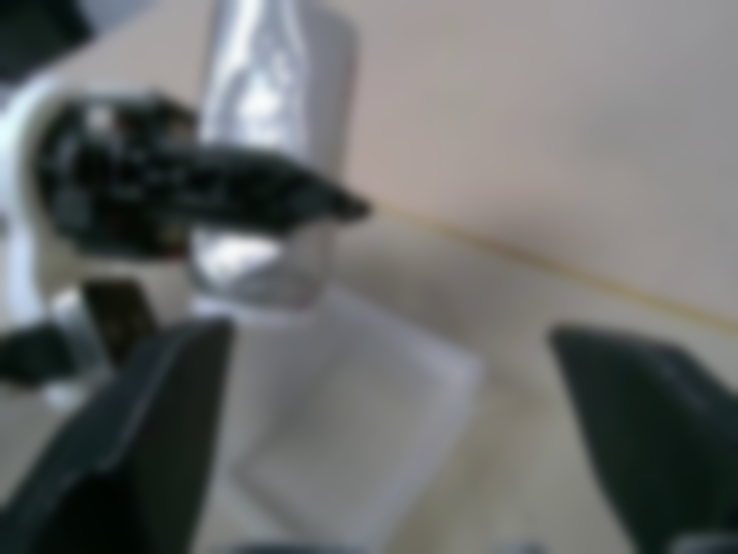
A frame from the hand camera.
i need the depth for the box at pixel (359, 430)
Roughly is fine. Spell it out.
Ten inches

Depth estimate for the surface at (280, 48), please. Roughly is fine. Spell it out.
Seven inches

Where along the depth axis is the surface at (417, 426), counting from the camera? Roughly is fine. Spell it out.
Ten inches

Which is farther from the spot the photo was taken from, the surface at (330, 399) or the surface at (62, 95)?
The surface at (330, 399)

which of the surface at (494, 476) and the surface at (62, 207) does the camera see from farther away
The surface at (494, 476)

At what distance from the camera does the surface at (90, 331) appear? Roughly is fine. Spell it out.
Seven inches

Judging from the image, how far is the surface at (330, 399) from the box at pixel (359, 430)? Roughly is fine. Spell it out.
One inch

